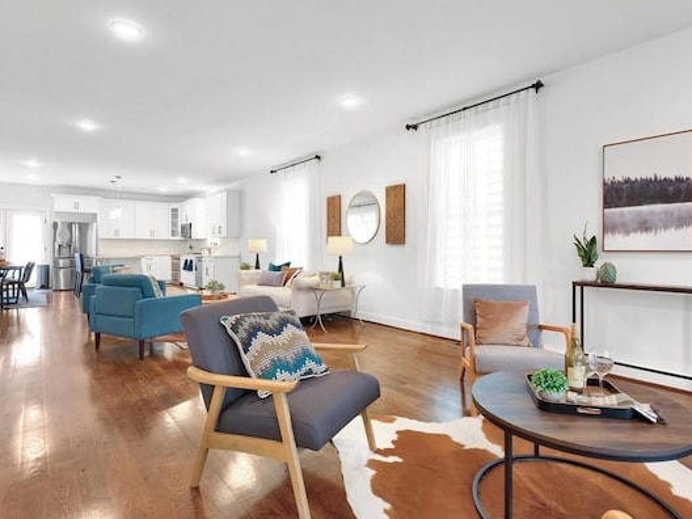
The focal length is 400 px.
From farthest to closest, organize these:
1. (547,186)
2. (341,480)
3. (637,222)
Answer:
(547,186)
(637,222)
(341,480)

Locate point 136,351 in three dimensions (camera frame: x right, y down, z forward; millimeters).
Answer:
(-2237, 994, 4404)

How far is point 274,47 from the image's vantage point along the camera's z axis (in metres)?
3.26

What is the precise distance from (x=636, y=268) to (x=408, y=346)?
2324mm

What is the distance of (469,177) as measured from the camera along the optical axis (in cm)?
434

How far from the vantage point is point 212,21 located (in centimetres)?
289

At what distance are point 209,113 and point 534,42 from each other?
3.60 m

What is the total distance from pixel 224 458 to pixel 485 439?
1.48 meters

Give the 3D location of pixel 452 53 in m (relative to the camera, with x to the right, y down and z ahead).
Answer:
(0.90, -1.74, 3.29)

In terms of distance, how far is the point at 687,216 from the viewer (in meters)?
2.91

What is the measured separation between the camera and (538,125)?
3758 mm

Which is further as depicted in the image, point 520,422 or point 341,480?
point 341,480

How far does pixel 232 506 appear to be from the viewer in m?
1.77

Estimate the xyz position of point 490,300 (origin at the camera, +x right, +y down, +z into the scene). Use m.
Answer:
(1.17, 0.33, 3.13)

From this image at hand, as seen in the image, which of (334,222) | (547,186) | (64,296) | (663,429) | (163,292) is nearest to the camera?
(663,429)

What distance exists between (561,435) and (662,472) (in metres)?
1.06

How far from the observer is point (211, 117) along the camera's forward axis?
16.4 feet

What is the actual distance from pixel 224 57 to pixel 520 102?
9.21ft

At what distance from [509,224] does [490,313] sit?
1.35 m

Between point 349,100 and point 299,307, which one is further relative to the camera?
point 299,307

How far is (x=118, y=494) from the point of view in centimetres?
187

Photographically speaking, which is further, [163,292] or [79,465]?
[163,292]

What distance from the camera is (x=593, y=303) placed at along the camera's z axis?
3.46m
